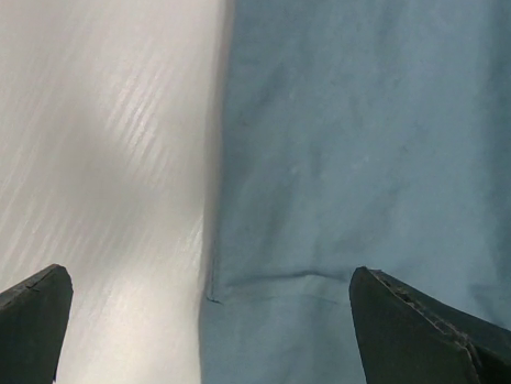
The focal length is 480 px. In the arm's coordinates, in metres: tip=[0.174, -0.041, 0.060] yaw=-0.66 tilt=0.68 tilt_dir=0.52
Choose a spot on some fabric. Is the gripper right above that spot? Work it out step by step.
Fabric: at (457, 107)
Going straight down, the gripper lands at: (179, 234)
Error right in the picture ~ 0.133 m
Error up in the picture ~ 0.052 m
Picture right, in the arm's axes = (cos(yaw), sin(yaw)) = (cos(-0.66), sin(-0.66)) = (0.790, -0.613)
Picture up, in the arm's axes = (-sin(yaw), cos(yaw)) = (0.613, 0.790)
Move = error right * picture right + error up * picture up = 0.133 * (0.790, -0.613) + 0.052 * (0.613, 0.790) = (0.137, -0.040) m
New position = tip + move = (0.174, -0.041) + (0.137, -0.040) = (0.311, -0.081) m
Length of the move = sqrt(0.137**2 + (-0.040)**2) = 0.143 m
Lined up (within 0.02 m)? 0.143 >= 0.02, so no
